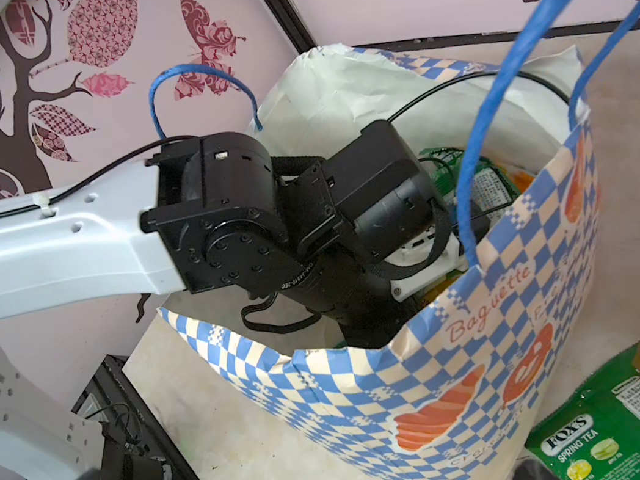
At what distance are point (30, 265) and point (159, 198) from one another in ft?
0.26

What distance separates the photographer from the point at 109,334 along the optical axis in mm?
763

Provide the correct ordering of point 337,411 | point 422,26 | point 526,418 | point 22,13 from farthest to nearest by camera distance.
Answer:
point 422,26 > point 22,13 > point 526,418 > point 337,411

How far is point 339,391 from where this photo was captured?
7.40 inches

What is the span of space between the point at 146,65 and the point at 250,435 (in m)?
0.59

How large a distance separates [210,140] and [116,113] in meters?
0.53

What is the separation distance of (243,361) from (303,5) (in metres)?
0.80

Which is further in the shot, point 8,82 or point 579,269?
point 8,82

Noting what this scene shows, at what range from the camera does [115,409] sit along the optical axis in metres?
0.67

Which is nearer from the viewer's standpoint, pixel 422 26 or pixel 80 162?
pixel 80 162

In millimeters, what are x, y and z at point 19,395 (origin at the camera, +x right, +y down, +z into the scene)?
(-255, 123, 337)

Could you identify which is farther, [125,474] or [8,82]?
[8,82]

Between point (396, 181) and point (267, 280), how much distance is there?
9.6 centimetres

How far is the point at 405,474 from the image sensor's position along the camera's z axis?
0.27 m

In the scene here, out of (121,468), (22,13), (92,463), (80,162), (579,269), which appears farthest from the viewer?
(80,162)

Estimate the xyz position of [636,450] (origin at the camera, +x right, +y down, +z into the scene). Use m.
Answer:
(0.224, 0.140, 0.291)

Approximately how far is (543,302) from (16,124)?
71.2 centimetres

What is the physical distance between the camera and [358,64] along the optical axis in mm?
344

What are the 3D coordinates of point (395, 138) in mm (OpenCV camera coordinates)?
(45, -57, 251)

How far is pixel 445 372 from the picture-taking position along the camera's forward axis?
0.627ft

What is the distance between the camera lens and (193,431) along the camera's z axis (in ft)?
1.86

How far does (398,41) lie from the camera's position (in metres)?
0.78

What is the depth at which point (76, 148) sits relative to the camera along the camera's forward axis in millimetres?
666
